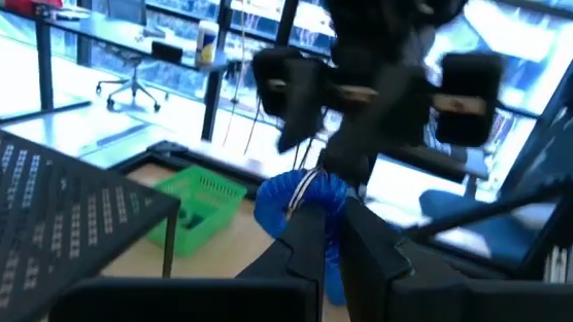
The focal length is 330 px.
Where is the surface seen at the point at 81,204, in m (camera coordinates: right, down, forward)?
(-0.177, 0.037, 0.293)

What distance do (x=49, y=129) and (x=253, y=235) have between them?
8.123 ft

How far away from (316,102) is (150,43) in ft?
6.927

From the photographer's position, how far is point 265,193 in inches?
4.32

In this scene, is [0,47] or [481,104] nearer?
[481,104]

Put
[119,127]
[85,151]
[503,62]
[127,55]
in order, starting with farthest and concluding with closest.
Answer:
1. [127,55]
2. [119,127]
3. [85,151]
4. [503,62]

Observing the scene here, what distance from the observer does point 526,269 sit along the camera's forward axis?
0.548 metres

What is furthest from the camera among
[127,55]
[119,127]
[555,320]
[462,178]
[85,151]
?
[127,55]

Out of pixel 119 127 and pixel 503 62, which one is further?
pixel 119 127

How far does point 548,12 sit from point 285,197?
3.512 m

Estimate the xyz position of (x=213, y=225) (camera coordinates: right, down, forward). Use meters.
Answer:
(-0.109, 0.098, 0.509)

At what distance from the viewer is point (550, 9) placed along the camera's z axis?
258.8 centimetres

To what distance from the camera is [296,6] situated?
106.8 cm

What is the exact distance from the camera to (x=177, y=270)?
45.1 cm

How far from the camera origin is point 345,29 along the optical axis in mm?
240

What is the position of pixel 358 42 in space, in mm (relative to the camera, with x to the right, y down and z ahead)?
(54, -88, 245)

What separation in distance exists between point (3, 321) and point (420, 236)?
54.7 cm

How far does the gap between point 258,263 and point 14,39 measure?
448.7cm

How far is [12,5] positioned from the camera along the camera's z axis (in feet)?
6.472

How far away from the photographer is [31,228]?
0.255 metres

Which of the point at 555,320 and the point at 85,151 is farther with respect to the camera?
the point at 85,151

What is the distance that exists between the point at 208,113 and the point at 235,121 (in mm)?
650

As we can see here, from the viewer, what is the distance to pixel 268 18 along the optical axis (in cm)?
313.7
